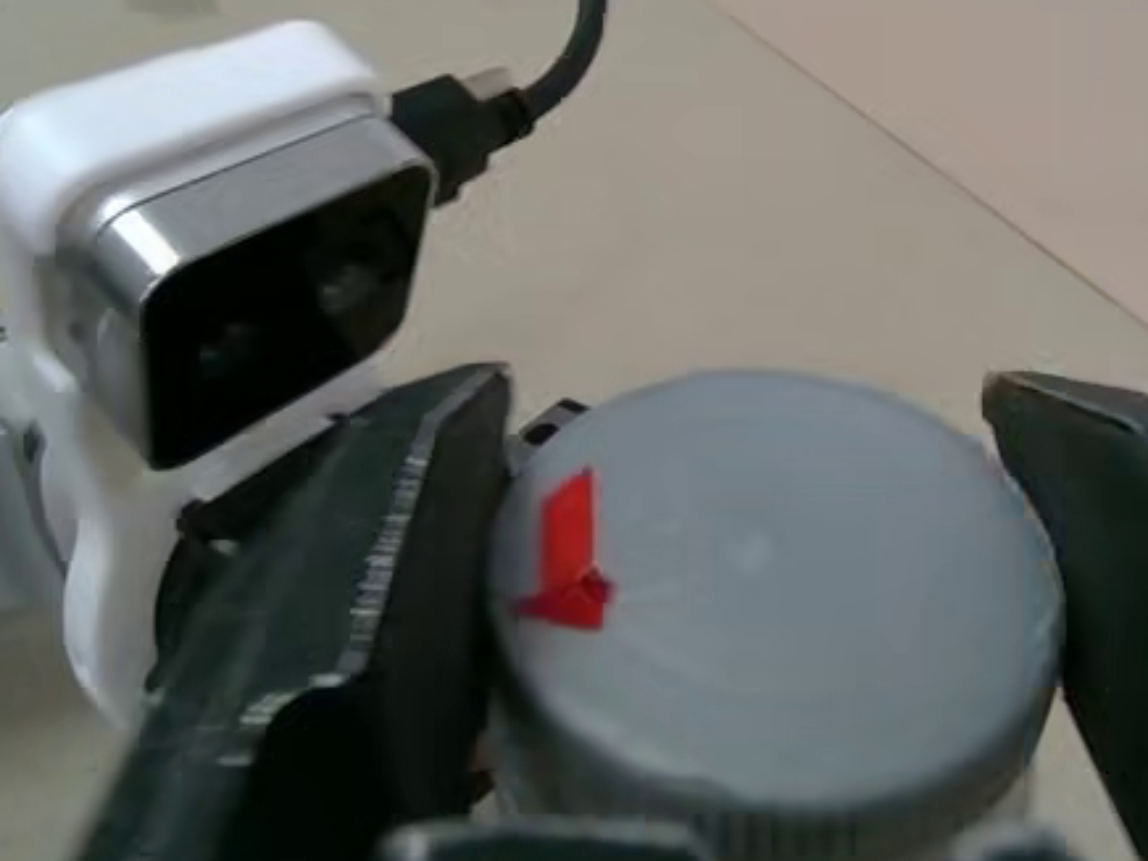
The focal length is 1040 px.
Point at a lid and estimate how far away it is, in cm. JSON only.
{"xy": [764, 596], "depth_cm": 7.8}
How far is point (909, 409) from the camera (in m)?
0.09
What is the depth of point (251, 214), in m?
0.12
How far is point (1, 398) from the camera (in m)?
0.17
